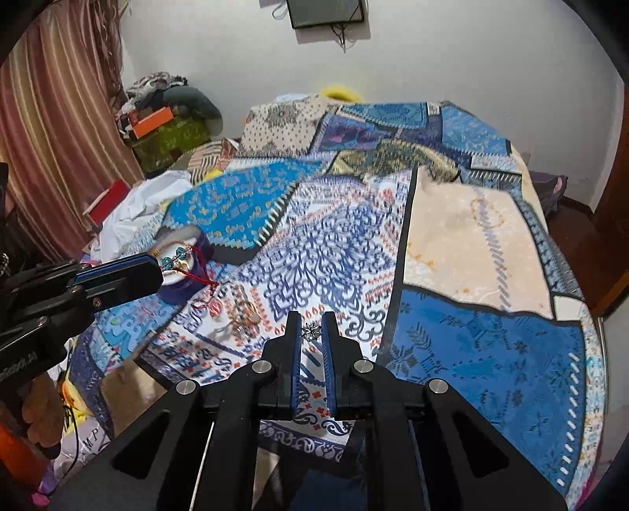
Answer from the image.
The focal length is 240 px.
the camera and the small silver star charm at (311, 333) less than 30 cm apart? Answer yes or no. Answer: Yes
the surface at (199, 72) further than 63 cm from cam
Answer yes or no. Answer: Yes
Depth to the bedspread at (484, 342), please. Report lengths in cm. Number only. Answer: 13.1
Looking at this photo, what's the depth of the surface at (311, 464), in cm? Number only. Answer: 8.4
Can you tell if the surface at (389, 321) is closer to the camera than the surface at (331, 368)? Answer yes or no. Answer: No
How far away from the viewer does the surface at (221, 162) sit, in cm? Number only. Answer: 96.5
Which sits closer to the camera, the surface at (374, 287) or the surface at (189, 151), in this frame? Answer: surface at (374, 287)
Estimate the distance that separates the small silver star charm at (311, 333) and the bedspread at (484, 342). Report lengths in cm. Number only. Answer: 12.5
